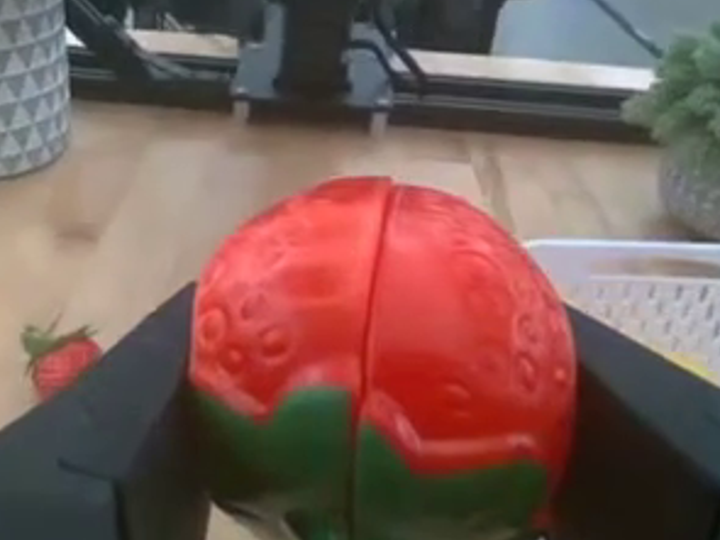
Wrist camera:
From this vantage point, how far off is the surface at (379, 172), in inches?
22.0 in.

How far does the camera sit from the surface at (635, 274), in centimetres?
34.3 cm.

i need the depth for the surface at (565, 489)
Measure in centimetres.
8.8 cm.

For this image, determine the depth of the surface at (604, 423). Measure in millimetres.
81 mm.

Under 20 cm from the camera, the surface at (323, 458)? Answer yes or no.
Yes.

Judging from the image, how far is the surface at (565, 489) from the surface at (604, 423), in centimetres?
1.1 cm.

